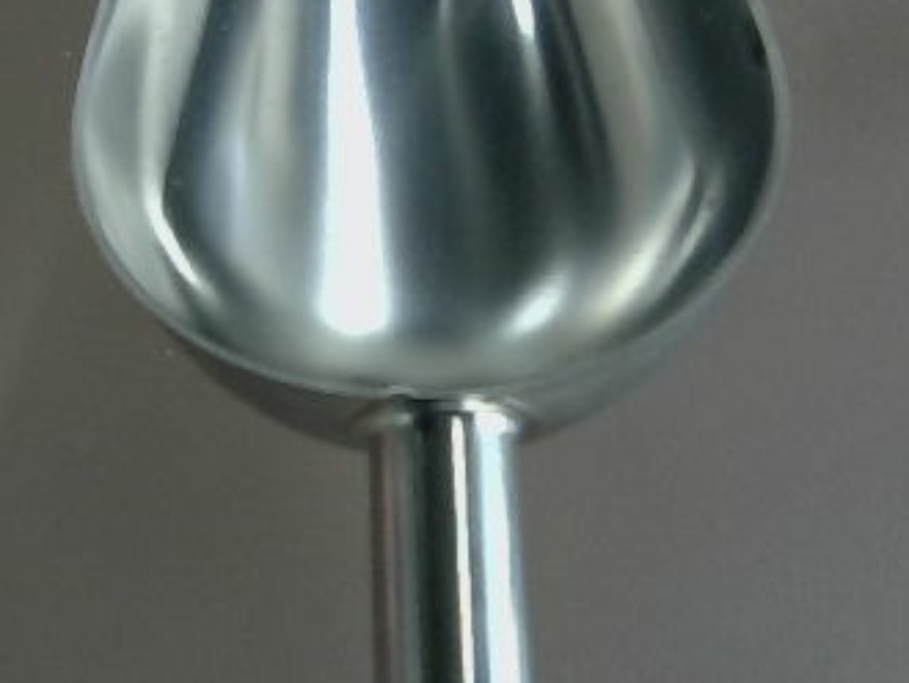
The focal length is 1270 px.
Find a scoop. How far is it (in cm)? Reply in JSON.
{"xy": [431, 133], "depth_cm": 15.2}
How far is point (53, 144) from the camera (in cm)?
32.3
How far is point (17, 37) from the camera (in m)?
0.33
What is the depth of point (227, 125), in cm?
15.2
